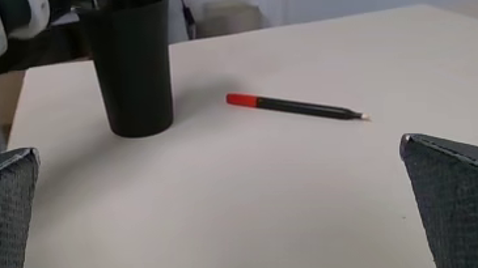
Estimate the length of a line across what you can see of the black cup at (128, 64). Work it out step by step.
Real size: about 6.2 cm
Edge pixels: (96, 66), (168, 63)
Size in the image = sqrt((168 - 96)^2 + (66 - 63)^2) = 72 px
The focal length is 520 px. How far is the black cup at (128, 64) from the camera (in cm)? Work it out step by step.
Depth = focal length * real size / size in the image = 520 * 6.2 / 72 = 44.8 cm
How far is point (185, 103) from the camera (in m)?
0.52
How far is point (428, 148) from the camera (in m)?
0.09
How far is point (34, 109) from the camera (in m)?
0.56
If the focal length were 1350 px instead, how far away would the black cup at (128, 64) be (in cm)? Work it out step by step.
Depth = focal length * real size / size in the image = 1350 * 6.2 / 72 = 116.2 cm
